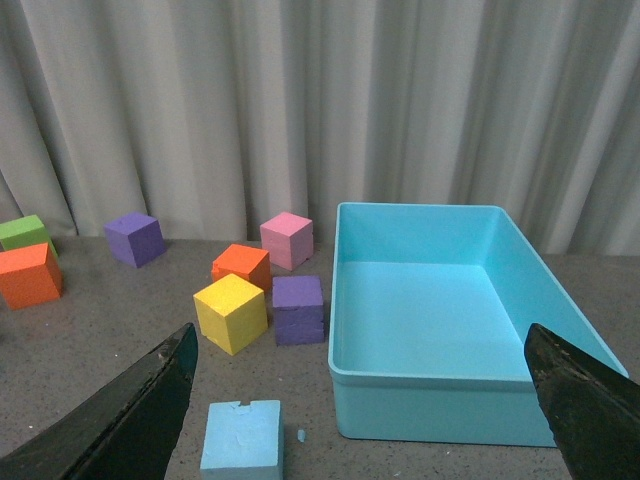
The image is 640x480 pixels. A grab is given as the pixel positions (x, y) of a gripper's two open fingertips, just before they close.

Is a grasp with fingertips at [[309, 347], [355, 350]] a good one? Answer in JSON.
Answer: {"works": true}

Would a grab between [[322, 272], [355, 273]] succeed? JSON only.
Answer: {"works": false, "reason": "off_balance"}

